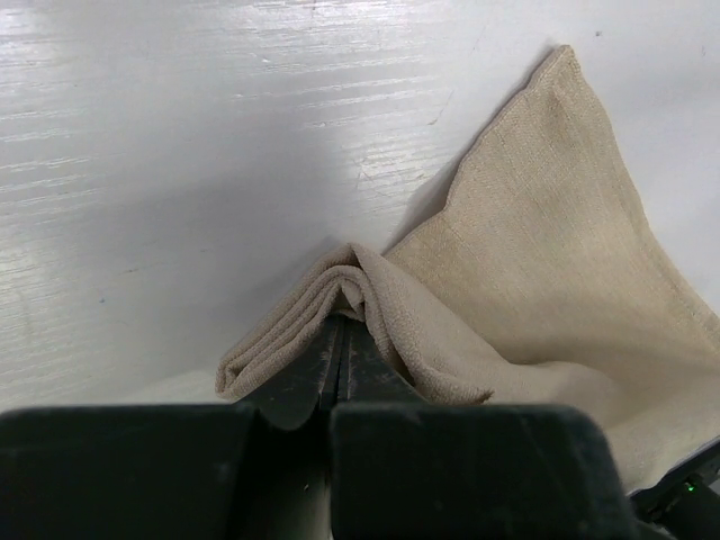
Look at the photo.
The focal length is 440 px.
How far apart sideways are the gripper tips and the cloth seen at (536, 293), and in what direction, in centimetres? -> About 8.2 centimetres right.
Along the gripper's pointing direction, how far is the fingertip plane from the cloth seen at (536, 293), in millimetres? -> Roughly 35 millimetres ahead of the tips.
